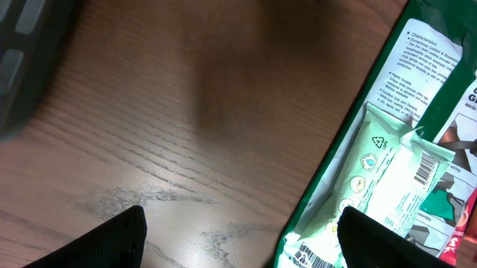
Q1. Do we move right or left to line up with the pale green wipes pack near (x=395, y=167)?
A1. right

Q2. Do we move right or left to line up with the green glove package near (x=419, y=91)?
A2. right

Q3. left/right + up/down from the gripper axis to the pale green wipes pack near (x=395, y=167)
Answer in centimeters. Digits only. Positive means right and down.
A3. 11.9, 3.1

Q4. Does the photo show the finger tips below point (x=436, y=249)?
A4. No.

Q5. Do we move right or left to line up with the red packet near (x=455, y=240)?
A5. right

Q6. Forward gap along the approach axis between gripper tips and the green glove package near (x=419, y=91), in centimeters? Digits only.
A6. 12.1

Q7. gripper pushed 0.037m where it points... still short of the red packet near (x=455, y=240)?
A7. Yes.

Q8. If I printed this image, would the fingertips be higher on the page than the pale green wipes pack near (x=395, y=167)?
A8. No.

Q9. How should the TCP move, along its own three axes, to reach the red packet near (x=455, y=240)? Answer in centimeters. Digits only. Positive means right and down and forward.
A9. 19.5, 10.9, 8.2

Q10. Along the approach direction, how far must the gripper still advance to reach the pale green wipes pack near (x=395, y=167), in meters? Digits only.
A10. 0.083

